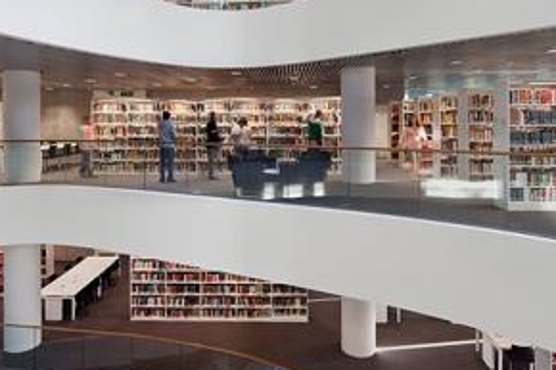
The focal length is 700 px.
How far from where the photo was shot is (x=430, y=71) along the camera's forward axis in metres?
9.32

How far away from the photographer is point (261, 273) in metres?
7.31

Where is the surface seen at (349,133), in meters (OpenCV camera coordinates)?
(0.90, -0.66, 8.82)

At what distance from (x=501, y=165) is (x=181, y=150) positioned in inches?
147

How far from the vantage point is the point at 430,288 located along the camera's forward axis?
6.08m

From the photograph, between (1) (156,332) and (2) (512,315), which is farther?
(1) (156,332)

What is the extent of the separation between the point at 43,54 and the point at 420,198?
12.9 ft

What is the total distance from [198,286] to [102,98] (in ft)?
15.7

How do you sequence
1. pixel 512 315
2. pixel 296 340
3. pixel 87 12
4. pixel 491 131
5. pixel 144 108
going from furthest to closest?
1. pixel 144 108
2. pixel 296 340
3. pixel 491 131
4. pixel 87 12
5. pixel 512 315

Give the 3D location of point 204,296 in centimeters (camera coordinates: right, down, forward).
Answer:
(-124, 184, 1190)

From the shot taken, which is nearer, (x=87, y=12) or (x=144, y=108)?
(x=87, y=12)

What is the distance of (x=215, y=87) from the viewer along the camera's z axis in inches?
489

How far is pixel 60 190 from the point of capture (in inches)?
318

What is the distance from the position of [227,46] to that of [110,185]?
2.13 m

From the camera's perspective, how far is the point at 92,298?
13.0 meters

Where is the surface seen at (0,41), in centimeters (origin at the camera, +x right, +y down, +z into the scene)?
(-232, -121, 582)

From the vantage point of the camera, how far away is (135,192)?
7942mm

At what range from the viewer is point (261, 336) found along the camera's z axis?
431 inches

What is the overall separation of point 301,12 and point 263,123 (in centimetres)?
746

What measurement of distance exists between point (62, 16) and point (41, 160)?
2.38 meters

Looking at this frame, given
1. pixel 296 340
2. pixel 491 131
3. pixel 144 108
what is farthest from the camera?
pixel 144 108

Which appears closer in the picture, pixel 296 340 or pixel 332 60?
pixel 332 60

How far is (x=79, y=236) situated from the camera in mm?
8081
